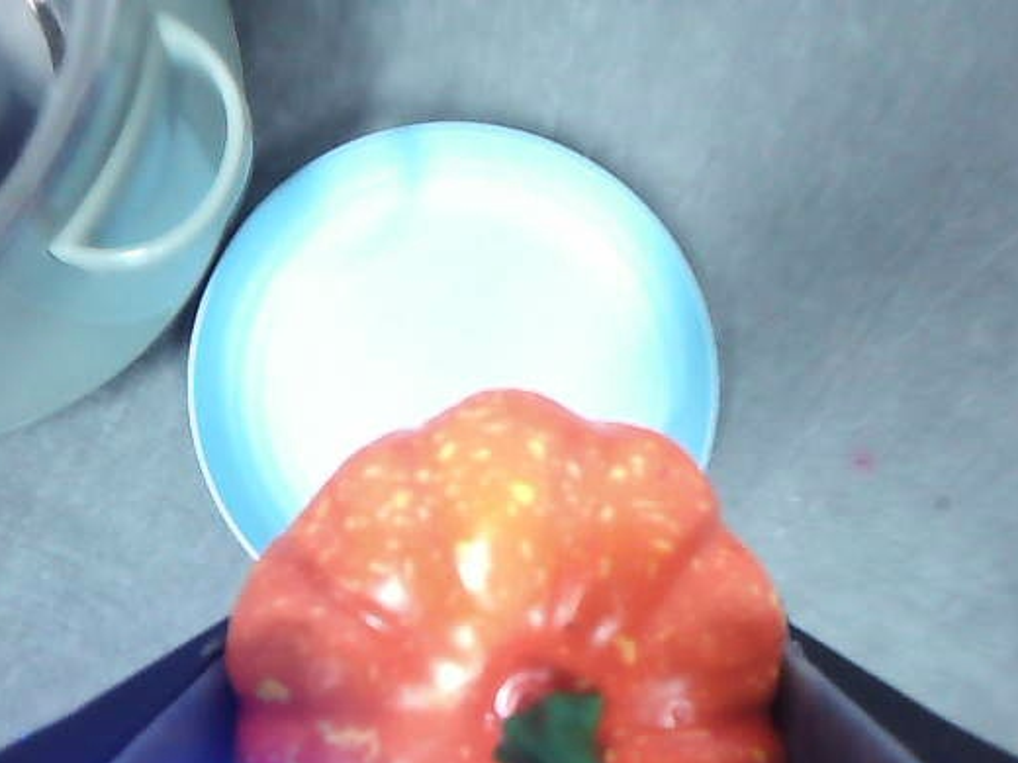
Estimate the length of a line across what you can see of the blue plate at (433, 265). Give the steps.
Physical span ≈ 19.4 cm
Edge pixels: (190, 369), (688, 267)
Span in pixels = √((688 - 190)² + (369 - 267)²) = 508 px
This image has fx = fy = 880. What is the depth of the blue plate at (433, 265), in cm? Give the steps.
Depth = focal length · physical span / span in pixels = 880 · 19.4 / 508 = 33.6 cm
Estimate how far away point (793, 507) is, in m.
0.365
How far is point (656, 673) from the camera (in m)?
0.103
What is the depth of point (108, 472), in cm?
35.7
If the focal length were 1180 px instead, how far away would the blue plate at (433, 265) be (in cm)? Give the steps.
Depth = focal length · physical span / span in pixels = 1180 · 19.4 / 508 = 45.1 cm
